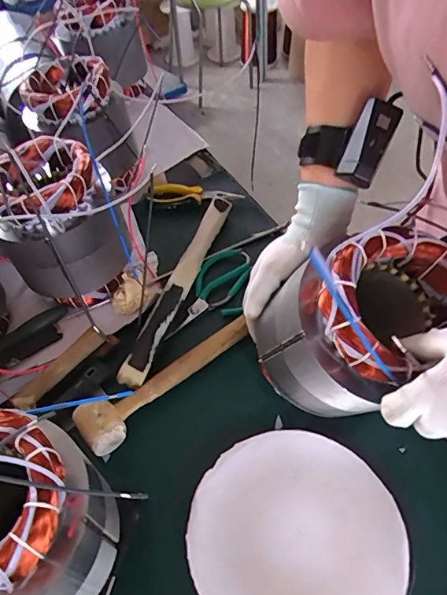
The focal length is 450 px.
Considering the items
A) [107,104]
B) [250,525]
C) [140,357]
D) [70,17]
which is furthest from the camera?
[70,17]

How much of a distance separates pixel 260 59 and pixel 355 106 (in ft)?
7.394

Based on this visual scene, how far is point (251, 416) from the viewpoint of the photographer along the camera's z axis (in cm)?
50.1

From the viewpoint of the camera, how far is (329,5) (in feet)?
1.213

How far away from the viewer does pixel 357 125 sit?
15.79 inches

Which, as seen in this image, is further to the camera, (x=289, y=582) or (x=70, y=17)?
(x=70, y=17)

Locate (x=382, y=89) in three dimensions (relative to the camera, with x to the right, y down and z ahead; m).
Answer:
(0.146, -0.190, 0.431)

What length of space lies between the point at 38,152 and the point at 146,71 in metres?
0.471

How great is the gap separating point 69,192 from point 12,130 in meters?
0.367

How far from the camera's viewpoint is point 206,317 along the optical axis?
0.585m

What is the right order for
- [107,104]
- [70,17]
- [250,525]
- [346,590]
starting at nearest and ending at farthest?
[346,590] → [250,525] → [107,104] → [70,17]

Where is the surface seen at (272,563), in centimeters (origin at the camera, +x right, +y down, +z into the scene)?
(4.4, 24.1, 39.1)

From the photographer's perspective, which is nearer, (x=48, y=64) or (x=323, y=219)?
(x=323, y=219)

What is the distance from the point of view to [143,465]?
470 millimetres

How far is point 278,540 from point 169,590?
11.0 cm

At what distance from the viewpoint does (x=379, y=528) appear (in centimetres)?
40.2

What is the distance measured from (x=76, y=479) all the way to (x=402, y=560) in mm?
292

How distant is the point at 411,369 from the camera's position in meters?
0.339

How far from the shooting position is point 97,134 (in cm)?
67.3

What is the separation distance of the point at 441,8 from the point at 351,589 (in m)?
0.420

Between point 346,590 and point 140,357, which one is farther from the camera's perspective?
point 140,357

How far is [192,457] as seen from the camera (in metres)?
0.477

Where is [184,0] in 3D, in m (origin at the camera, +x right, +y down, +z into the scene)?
(-0.212, -1.567, 2.456)
